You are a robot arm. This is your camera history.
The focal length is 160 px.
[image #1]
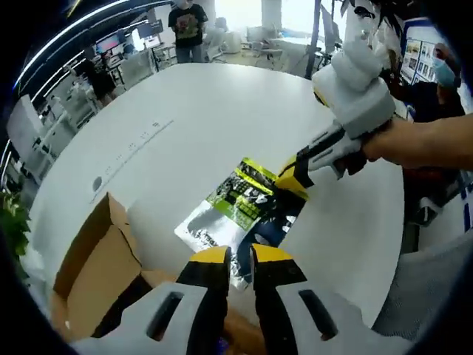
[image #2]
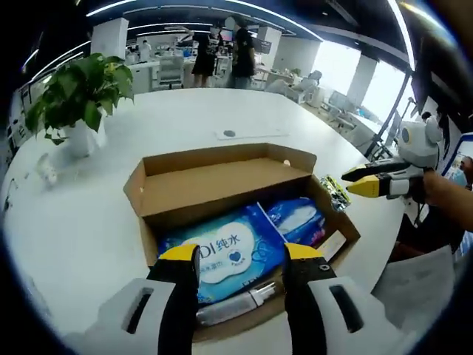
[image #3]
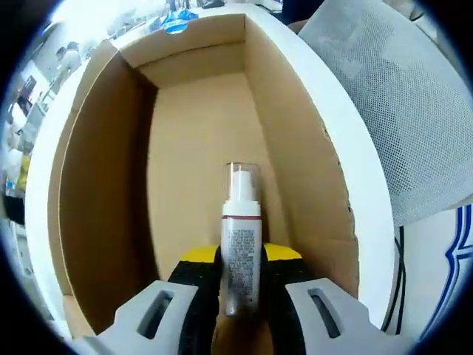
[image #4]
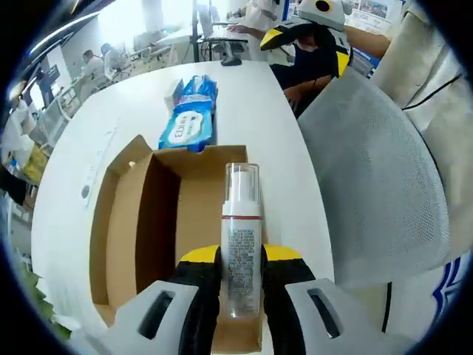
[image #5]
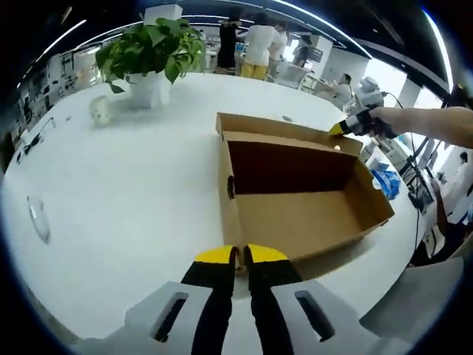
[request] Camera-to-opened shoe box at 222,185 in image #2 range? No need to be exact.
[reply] ~0.24 metres
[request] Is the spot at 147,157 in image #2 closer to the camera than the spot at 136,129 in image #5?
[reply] yes
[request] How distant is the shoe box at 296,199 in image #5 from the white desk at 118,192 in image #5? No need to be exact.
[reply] ~0.31 metres
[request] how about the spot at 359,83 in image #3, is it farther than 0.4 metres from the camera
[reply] no
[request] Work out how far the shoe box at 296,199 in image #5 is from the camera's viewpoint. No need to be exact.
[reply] ~0.26 metres
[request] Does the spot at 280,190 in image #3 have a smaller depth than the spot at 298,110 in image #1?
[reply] yes
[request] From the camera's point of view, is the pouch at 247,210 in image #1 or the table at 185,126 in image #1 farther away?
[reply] the table
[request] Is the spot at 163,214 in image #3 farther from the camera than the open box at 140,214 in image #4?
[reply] no
